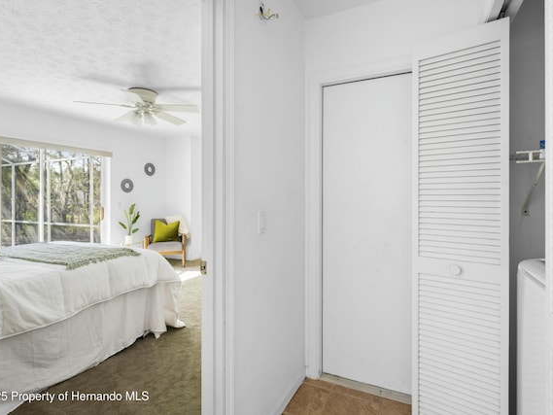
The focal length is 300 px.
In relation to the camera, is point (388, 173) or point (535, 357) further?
point (388, 173)

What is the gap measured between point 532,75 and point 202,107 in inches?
66.7

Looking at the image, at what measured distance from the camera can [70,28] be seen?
2249 millimetres

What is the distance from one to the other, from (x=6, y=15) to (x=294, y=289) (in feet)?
8.74

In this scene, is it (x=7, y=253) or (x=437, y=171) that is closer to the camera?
(x=437, y=171)

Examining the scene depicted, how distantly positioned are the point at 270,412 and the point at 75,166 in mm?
5031

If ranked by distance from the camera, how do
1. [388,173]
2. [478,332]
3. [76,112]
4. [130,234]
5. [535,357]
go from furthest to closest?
1. [130,234]
2. [76,112]
3. [388,173]
4. [478,332]
5. [535,357]

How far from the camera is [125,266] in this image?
2563mm

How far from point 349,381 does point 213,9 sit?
2.27 meters

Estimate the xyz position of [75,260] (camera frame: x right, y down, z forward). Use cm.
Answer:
(-151, 40, 233)

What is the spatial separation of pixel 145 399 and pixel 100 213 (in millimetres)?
4096

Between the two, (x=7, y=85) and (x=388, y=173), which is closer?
(x=388, y=173)

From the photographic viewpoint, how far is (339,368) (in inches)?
81.7

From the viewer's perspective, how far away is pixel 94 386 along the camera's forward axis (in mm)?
2082

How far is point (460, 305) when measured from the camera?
4.90ft

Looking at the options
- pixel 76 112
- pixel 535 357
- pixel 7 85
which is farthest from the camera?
pixel 76 112

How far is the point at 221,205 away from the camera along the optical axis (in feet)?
4.31

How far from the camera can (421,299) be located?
1.59 metres

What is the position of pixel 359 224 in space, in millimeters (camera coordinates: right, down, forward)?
(541, 107, 1977)

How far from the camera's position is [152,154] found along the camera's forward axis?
6.01m

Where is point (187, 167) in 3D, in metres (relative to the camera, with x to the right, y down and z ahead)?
(-1.75, -0.78, 6.02)

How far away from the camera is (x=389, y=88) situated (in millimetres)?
1876

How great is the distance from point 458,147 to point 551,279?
2.74ft
